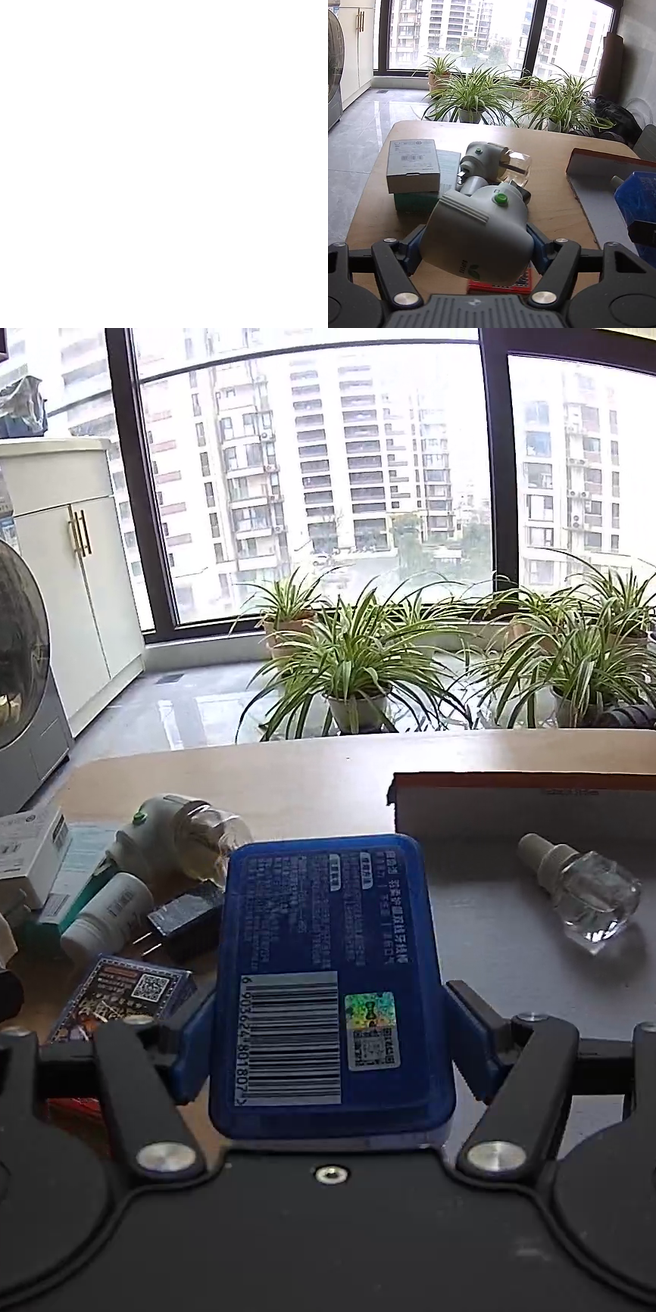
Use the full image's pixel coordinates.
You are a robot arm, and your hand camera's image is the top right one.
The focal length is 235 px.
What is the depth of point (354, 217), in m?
0.25
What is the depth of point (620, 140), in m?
1.11
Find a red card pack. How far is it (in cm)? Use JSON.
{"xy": [500, 284], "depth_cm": 11.5}
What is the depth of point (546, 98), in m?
1.18
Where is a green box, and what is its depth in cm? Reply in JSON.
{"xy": [415, 202], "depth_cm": 25.6}
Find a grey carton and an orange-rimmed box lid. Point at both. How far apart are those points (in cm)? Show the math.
Grey carton: at (412, 165), depth ≈ 24.6 cm
Orange-rimmed box lid: at (596, 156), depth ≈ 35.4 cm
Difference across the image ≈ 26.9 cm
Depth difference = 35.4 - 24.6 = 10.8 cm
Total distance = sqrt(difference across the image^2 + depth difference^2) = sqrt(26.9^2 + 10.8^2) = 29.0 cm
